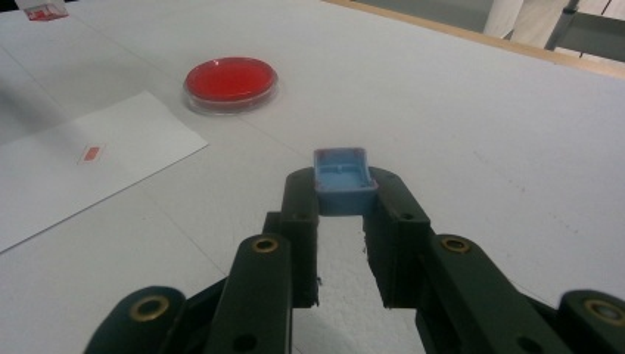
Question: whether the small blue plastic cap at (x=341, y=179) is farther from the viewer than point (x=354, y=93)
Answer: no

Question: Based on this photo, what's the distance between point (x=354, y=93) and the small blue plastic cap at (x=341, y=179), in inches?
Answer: ~8.2 in

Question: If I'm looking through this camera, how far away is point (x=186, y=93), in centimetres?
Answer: ~28.5 cm

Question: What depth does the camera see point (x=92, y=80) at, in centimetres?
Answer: ~30.0 cm

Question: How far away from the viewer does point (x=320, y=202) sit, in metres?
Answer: ~0.091 m

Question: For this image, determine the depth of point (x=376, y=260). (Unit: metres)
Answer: ~0.086 m

